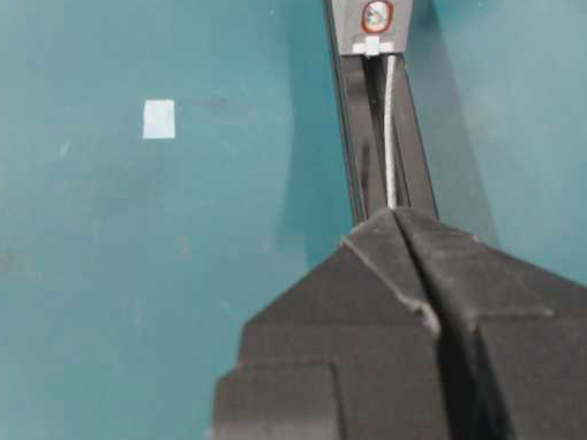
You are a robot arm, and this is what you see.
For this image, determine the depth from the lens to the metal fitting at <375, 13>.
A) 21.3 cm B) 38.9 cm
A)
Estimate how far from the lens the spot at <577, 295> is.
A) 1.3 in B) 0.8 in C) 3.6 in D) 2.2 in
C)
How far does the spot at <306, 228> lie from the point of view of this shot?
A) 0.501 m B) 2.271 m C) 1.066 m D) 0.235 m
D)
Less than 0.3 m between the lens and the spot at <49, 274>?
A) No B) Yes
B)
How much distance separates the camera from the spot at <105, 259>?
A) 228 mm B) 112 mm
A)
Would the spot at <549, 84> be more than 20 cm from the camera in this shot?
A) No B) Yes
B)
